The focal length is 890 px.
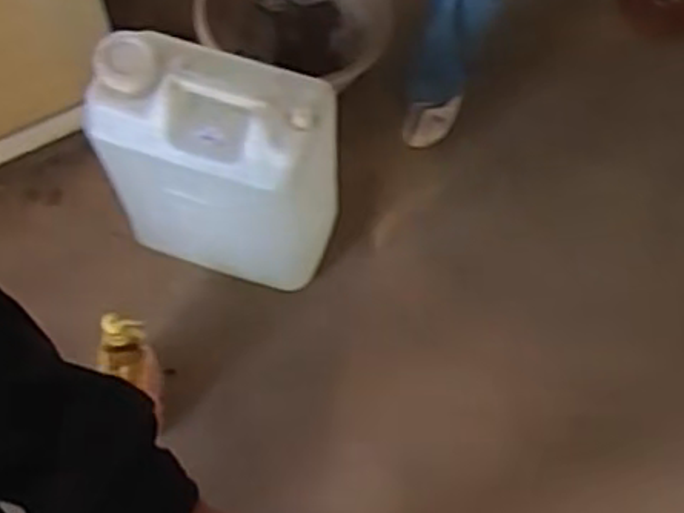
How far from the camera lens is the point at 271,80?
1.313m

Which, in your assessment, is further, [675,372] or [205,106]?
[675,372]

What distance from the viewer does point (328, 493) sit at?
56.92 inches

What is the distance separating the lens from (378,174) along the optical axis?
169.1 cm

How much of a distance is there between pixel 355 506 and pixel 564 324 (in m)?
0.504

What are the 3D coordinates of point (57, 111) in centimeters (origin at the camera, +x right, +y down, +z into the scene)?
(-50.1, -25.5, 159.8)

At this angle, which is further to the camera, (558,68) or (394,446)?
(558,68)

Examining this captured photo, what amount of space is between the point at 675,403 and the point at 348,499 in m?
0.606

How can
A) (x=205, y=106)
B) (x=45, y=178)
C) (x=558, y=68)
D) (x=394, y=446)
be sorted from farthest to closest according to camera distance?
(x=558, y=68), (x=45, y=178), (x=394, y=446), (x=205, y=106)

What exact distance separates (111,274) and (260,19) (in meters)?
0.629

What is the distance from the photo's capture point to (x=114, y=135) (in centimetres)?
131.1

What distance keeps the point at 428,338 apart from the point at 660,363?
0.422 metres

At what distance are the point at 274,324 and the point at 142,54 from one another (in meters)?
0.522

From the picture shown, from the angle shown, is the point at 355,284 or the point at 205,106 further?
the point at 355,284

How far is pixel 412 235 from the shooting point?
165.1 centimetres

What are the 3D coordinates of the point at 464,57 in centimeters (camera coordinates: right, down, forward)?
(22.8, -36.8, 167.1)

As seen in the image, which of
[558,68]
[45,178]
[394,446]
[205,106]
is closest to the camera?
[205,106]

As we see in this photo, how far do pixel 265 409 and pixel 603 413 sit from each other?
0.587 m

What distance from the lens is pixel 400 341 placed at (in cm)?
158.2

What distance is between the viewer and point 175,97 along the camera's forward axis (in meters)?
1.291

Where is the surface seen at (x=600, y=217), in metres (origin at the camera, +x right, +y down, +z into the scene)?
(0.503, -0.076, 1.738)

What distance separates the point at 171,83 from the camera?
4.224ft

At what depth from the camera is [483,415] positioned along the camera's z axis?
5.037ft
